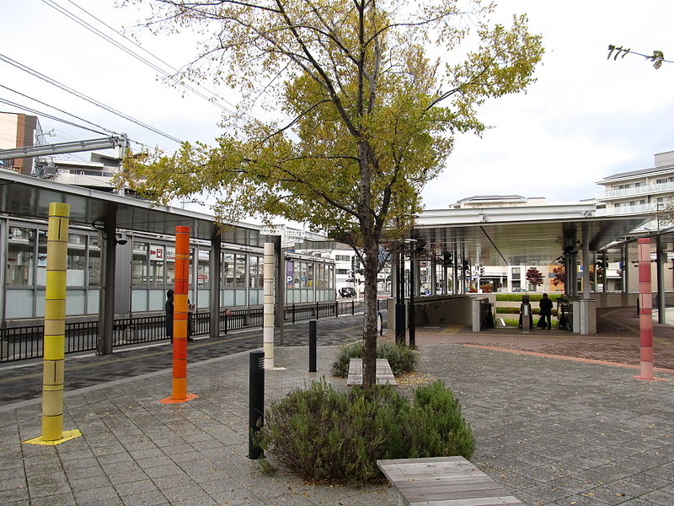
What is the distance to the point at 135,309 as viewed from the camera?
20.8 meters

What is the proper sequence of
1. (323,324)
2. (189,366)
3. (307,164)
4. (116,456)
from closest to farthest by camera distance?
(116,456) < (307,164) < (189,366) < (323,324)

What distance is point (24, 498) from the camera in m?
4.03

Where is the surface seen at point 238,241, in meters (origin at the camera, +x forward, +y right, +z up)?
(20.48, -3.71, 0.43)

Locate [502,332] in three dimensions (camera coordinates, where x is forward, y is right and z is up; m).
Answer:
(20.05, 6.13, -2.95)

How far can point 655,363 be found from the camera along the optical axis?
37.5 ft

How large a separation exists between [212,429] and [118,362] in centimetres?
664

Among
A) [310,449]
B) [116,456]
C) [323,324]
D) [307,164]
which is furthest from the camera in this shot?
[323,324]

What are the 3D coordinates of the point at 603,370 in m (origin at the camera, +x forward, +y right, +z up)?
(10.41, 5.13, -2.26)

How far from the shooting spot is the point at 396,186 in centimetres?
736

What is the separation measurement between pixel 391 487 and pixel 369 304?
2654 millimetres

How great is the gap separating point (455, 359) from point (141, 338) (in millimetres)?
8763

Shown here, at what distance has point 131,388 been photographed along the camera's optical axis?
843 cm

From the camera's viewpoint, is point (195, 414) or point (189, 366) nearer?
point (195, 414)

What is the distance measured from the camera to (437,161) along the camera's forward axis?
7836 mm

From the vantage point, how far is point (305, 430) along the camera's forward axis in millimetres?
4340

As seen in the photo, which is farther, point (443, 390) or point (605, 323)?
point (605, 323)

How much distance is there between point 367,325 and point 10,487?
3.88 metres

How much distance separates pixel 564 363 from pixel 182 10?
32.5ft

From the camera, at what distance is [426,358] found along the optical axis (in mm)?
12094

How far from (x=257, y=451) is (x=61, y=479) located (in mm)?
1598

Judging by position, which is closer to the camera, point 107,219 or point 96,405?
point 96,405

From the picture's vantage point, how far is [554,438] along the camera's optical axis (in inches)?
219
